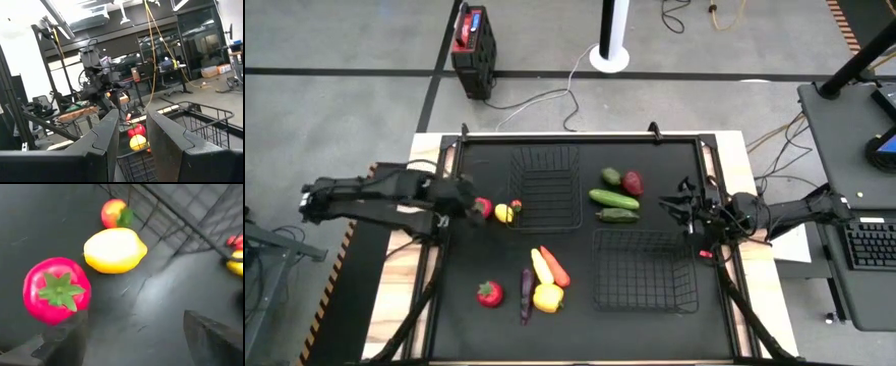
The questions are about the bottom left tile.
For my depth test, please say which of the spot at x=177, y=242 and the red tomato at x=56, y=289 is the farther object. the spot at x=177, y=242
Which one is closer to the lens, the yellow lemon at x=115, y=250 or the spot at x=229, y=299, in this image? the yellow lemon at x=115, y=250
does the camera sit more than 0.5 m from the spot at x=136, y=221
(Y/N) N
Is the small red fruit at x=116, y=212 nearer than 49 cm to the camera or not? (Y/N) Y
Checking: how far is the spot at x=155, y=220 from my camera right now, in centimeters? 27.0 cm
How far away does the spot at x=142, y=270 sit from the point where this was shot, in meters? 0.262 m
